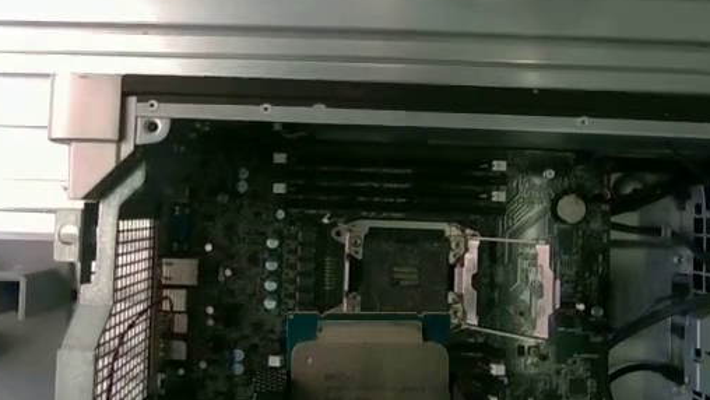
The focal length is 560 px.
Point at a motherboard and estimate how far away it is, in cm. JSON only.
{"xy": [287, 221], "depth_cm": 38.5}
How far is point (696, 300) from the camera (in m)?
0.32
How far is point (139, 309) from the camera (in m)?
0.32
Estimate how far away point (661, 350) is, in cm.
39.4
